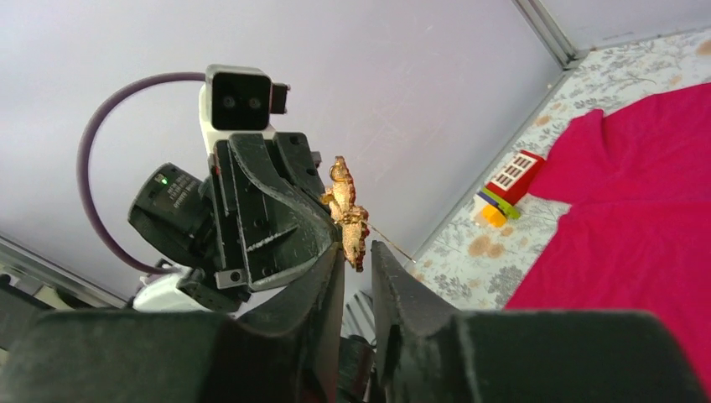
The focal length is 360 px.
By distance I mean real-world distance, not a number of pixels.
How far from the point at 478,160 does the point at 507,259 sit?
0.34 meters

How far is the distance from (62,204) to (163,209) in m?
0.55

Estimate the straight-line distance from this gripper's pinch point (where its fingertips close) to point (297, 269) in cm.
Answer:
5.3

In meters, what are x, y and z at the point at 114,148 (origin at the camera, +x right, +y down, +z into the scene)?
(-0.446, -0.105, 0.655)

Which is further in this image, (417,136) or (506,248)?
(417,136)

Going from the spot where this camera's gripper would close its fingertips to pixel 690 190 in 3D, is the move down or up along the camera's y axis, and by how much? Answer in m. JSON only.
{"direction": "up", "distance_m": 0.036}

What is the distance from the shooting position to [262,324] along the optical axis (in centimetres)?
6.9

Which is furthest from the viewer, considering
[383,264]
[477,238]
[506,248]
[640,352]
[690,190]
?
[477,238]

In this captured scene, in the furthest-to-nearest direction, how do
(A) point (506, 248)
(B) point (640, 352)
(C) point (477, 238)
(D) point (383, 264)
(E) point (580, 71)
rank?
(E) point (580, 71) > (C) point (477, 238) > (A) point (506, 248) > (D) point (383, 264) > (B) point (640, 352)

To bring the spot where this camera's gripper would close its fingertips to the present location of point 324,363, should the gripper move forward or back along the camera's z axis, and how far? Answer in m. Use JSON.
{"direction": "back", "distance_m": 0.073}

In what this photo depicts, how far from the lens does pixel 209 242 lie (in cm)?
30.4

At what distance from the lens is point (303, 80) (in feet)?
2.33

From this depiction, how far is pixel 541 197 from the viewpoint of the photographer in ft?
1.95

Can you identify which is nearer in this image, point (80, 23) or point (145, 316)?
point (145, 316)

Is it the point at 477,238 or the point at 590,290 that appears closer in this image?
the point at 590,290

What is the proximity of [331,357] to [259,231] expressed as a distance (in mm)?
145

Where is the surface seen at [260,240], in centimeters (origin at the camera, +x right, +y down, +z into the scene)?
(-5.9, 2.1, 21.9)

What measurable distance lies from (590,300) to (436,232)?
399 millimetres

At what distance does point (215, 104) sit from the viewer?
0.813 feet

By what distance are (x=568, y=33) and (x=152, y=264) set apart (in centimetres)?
101.0

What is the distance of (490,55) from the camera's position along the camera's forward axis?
0.80 m

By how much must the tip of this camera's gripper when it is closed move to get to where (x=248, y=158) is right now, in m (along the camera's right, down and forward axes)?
(-0.067, -0.047, 0.073)

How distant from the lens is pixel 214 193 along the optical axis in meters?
0.24

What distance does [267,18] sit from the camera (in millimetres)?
667

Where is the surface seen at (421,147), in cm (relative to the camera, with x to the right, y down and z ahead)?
(13.9, -13.0, 80.9)

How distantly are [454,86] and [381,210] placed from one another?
31.6cm

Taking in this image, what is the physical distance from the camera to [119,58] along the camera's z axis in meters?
0.62
